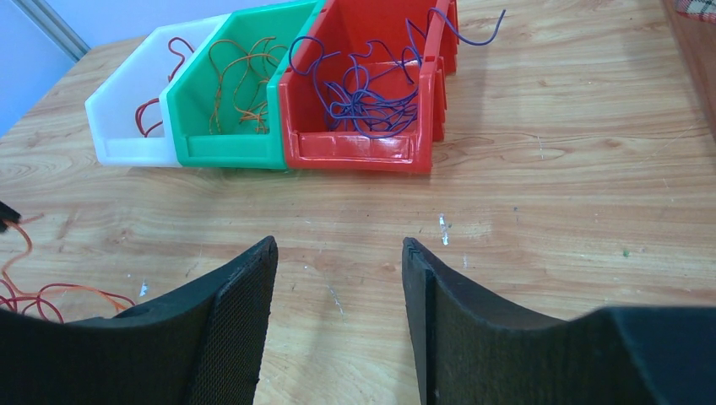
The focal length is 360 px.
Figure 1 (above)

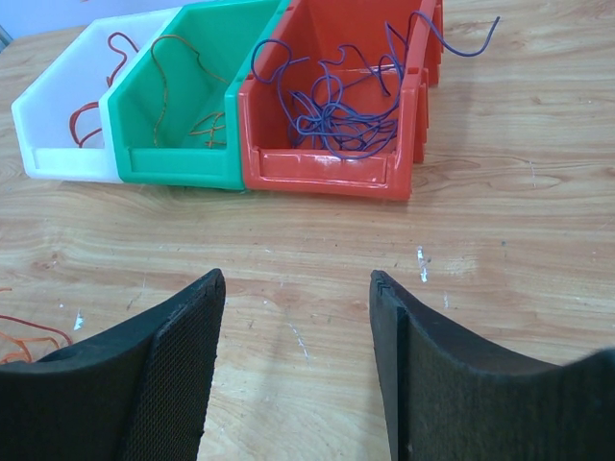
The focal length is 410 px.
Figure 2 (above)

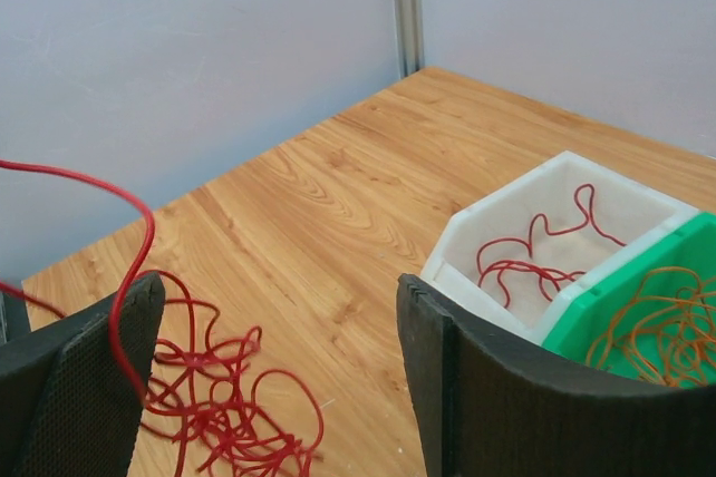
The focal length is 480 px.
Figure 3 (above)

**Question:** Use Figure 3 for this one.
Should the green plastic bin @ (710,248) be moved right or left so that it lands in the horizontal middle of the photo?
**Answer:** left

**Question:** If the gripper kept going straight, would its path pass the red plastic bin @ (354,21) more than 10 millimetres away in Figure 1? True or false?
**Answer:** true

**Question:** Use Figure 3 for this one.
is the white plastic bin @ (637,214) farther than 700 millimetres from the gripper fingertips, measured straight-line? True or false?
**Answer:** false

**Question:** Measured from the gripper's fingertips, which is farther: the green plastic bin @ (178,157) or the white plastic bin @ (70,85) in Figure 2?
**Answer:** the white plastic bin

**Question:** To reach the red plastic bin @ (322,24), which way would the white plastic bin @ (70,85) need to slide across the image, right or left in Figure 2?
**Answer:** right

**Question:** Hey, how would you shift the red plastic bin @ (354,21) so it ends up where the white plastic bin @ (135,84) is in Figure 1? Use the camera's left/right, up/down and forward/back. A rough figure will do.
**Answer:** left 252 millimetres, down 44 millimetres, forward 57 millimetres

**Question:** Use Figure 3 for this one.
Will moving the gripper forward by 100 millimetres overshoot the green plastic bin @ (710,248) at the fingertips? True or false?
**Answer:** false

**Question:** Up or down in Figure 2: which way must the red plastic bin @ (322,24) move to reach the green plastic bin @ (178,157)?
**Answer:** down

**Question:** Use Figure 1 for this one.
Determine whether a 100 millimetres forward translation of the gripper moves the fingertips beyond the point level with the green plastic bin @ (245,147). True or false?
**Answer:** false

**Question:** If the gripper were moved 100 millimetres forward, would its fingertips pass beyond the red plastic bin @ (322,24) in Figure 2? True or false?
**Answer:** false

